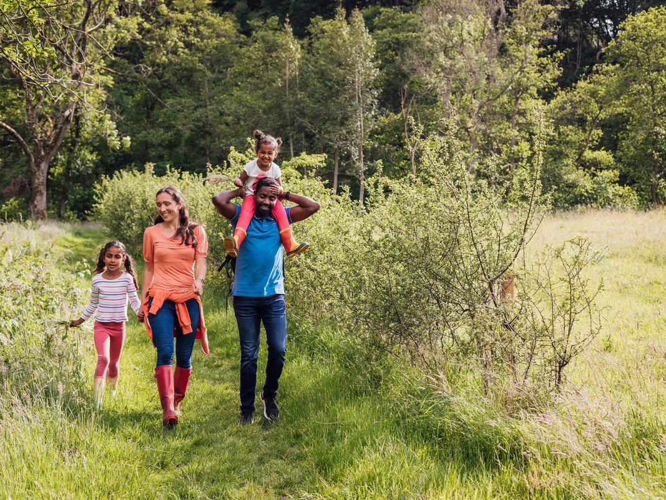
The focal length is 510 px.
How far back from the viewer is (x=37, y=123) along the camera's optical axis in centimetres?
2569

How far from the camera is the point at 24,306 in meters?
5.86

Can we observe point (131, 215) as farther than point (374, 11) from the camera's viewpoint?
No

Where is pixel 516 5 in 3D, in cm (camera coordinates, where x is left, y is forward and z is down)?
(-1521, 4241, -2024)

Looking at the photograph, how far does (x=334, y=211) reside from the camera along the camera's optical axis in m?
7.86

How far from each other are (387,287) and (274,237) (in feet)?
4.05

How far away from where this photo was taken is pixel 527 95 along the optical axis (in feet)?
112

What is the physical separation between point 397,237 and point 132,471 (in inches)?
118

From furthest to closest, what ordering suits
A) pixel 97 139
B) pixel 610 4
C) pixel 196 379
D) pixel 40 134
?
pixel 610 4, pixel 97 139, pixel 40 134, pixel 196 379

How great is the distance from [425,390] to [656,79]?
1250 inches

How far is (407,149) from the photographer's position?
5.56 meters

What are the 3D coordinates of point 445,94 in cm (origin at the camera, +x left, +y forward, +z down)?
(-778, 3524, -1067)

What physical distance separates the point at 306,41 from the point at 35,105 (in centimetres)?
2648

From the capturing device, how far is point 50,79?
19.0 ft

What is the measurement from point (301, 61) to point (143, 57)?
1428 cm

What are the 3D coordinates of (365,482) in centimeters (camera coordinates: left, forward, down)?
(-22, 346, 157)

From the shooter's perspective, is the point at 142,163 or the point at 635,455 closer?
the point at 635,455

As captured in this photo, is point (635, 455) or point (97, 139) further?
point (97, 139)

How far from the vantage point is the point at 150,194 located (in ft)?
53.0

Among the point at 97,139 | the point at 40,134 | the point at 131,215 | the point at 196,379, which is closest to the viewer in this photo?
the point at 196,379

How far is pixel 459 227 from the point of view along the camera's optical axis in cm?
466

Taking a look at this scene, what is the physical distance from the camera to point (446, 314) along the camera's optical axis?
4.65m

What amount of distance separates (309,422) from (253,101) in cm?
3884
